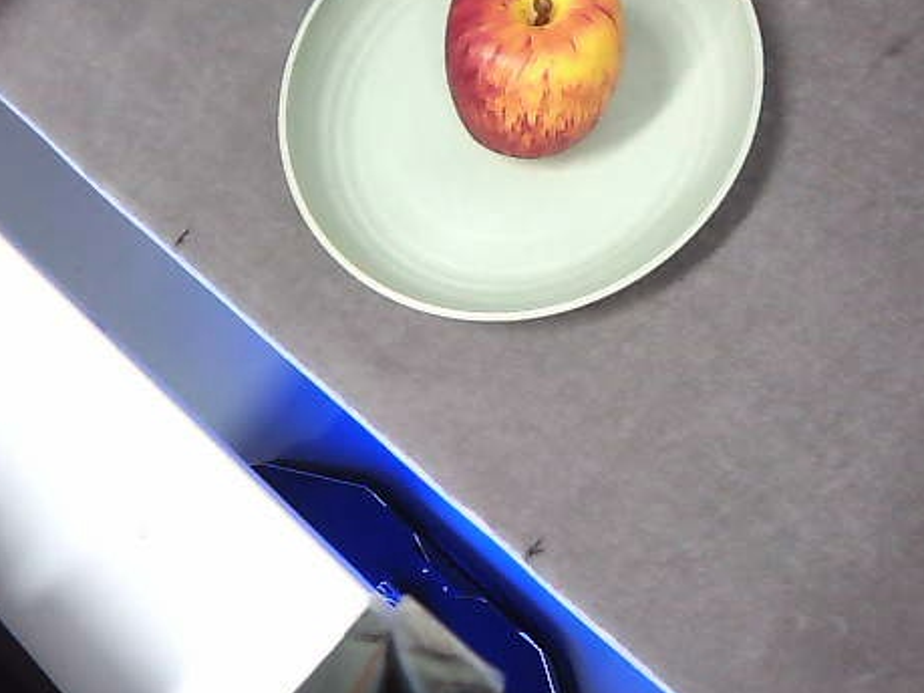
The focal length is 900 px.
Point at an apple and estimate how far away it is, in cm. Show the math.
Location: (534, 37)
Edges: (447, 65), (619, 65)
Size in pixels = 619 - 447 = 172 px
Real size ≈ 6.4 cm
Distance = focal length * real size / size in pixels = 900 * 6.4 / 172 = 33.5 cm
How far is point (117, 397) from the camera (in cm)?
41.8
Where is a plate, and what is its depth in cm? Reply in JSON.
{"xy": [453, 228], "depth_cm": 39.9}
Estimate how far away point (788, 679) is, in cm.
34.1
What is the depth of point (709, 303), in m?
0.37
